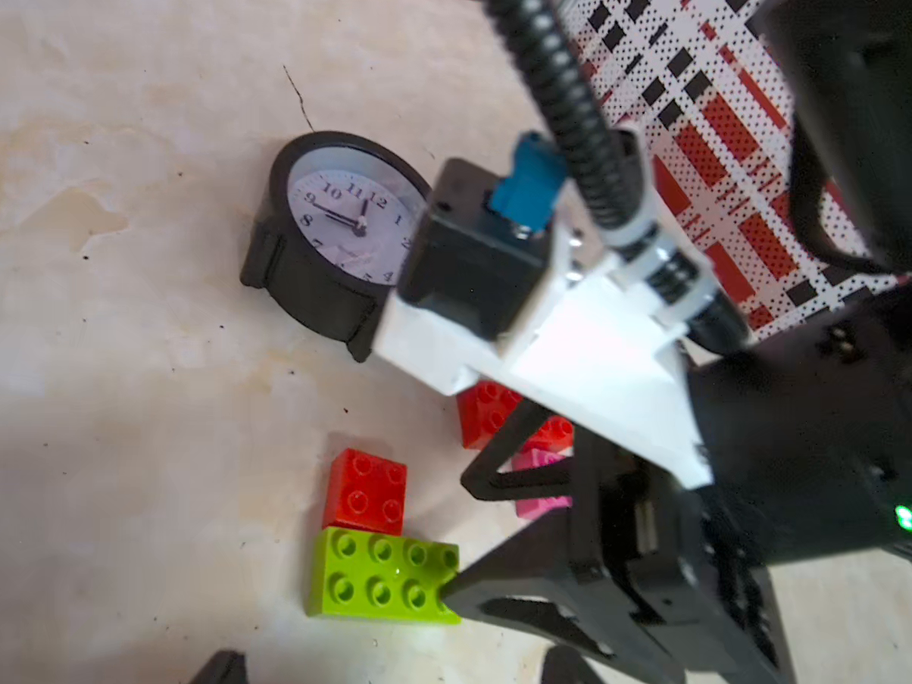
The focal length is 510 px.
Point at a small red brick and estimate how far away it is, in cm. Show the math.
Location: (366, 487)
Opposite edges: (327, 487), (405, 495)
Apparent size = √((405 − 327)² + (495 − 487)²) = 78 px
Actual size ≈ 3.5 cm
Depth = focal length × actual size / apparent size = 510 × 3.5 / 78 = 22.9 cm
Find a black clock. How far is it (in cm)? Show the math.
Location: (341, 235)
Opposite edges: (297, 321), (366, 139)
Apparent size = √((366 − 297)² + (321 − 139)²) = 195 px
Actual size ≈ 10.7 cm
Depth = focal length × actual size / apparent size = 510 × 10.7 / 195 = 28.0 cm
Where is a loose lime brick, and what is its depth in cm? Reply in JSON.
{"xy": [382, 576], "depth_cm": 21.4}
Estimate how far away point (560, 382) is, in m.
0.127
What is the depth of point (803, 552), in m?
0.129
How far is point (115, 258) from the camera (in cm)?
24.0
